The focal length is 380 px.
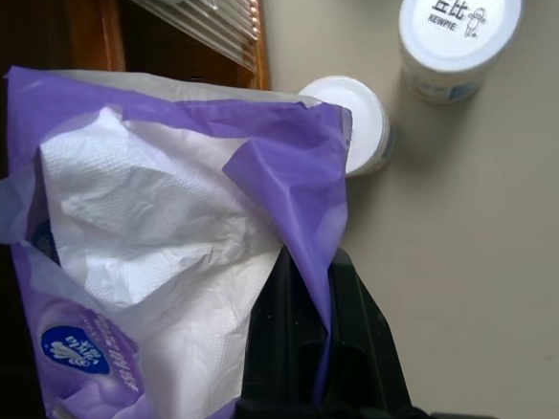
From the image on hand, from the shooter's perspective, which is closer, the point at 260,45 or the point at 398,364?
the point at 398,364

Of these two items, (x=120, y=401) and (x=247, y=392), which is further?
(x=120, y=401)

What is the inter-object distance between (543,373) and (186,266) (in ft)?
0.79

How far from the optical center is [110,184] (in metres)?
0.09

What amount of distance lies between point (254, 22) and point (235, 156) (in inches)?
8.86

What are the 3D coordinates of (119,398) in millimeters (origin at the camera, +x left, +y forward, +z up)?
(51, 118, -60)

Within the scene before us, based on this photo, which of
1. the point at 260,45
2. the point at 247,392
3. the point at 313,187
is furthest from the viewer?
the point at 260,45

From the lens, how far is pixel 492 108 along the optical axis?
0.24 meters

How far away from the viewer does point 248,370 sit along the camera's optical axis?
0.209ft

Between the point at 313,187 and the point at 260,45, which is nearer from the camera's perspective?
the point at 313,187

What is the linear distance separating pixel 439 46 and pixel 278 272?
144mm

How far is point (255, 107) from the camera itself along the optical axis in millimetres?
98

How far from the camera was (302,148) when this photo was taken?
100mm

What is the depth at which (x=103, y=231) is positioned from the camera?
3.67 inches

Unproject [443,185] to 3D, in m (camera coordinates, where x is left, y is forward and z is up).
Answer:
(-0.107, 0.246, 0.016)

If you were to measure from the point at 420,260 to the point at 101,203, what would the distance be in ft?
0.71

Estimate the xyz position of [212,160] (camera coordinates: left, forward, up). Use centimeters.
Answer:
(1.7, 9.6, 1.2)

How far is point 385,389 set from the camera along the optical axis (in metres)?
0.06

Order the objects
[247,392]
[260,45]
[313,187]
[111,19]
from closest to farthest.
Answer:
1. [247,392]
2. [313,187]
3. [111,19]
4. [260,45]

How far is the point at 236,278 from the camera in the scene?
0.354 feet

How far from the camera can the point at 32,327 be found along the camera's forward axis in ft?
0.38

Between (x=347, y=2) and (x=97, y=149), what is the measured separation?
0.24m

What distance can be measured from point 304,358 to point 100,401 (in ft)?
0.30
